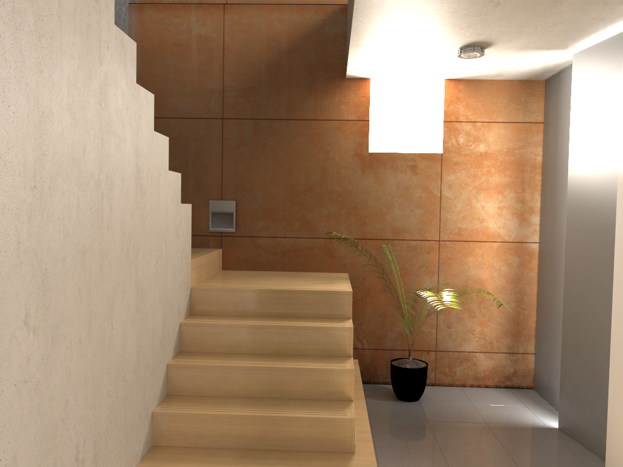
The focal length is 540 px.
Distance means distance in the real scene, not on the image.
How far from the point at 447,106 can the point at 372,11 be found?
5.42 ft

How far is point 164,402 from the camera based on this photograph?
9.56 ft

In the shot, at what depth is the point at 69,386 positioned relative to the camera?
6.19ft

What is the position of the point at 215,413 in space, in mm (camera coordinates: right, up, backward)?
(-492, -927, -2773)

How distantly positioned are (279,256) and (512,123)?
2.19m

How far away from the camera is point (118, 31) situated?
2.25m

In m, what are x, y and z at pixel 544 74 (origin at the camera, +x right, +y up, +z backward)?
(1.80, 1.23, -4.18)

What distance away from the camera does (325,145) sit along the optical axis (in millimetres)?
4431

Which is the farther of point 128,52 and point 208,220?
point 208,220

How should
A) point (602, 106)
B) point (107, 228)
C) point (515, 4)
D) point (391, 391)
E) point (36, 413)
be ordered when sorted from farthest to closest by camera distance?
1. point (391, 391)
2. point (602, 106)
3. point (515, 4)
4. point (107, 228)
5. point (36, 413)

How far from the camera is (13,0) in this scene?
4.96ft

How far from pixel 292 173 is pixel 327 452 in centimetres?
235

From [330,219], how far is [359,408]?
1.63 metres

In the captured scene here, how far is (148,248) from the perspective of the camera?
2.68 meters

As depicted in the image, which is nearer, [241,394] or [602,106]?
[241,394]

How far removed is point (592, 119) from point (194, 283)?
2.74m

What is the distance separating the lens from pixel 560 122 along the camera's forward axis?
159 inches

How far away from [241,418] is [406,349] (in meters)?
2.06

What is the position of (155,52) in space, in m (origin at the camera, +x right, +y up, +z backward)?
(-1.29, 1.49, -4.45)

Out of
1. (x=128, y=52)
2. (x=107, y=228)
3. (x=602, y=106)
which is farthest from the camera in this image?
(x=602, y=106)

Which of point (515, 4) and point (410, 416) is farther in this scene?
point (410, 416)

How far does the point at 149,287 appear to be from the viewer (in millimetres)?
2702

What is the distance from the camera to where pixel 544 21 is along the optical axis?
303 cm
